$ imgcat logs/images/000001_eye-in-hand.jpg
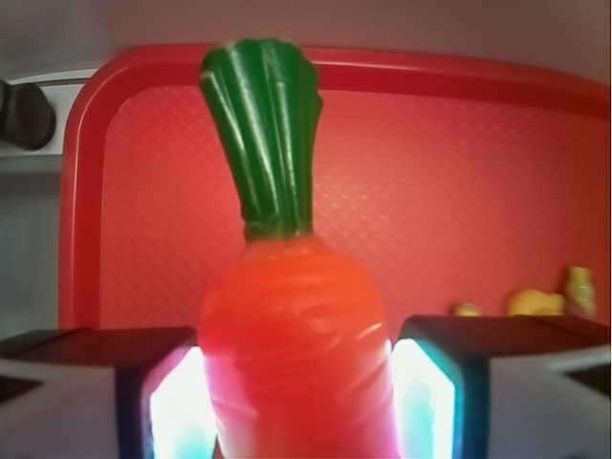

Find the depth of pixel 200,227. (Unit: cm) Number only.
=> 18.8
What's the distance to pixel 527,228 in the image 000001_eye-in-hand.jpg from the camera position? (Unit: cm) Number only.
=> 19.1
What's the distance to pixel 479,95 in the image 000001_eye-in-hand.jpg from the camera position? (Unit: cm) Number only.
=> 18.4
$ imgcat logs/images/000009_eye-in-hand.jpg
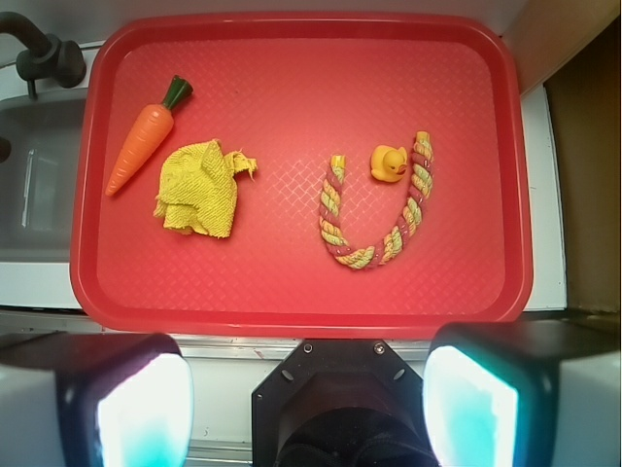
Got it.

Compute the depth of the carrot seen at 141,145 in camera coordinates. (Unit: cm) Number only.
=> 28.0
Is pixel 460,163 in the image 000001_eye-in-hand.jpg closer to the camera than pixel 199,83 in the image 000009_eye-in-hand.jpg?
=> Yes.
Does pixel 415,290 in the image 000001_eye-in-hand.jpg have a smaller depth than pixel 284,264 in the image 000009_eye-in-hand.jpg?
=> Yes.
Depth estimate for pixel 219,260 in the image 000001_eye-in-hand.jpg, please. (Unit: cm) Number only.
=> 18.9
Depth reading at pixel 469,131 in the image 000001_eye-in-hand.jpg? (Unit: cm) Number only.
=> 18.8
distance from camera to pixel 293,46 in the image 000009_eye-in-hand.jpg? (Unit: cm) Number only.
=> 30.6
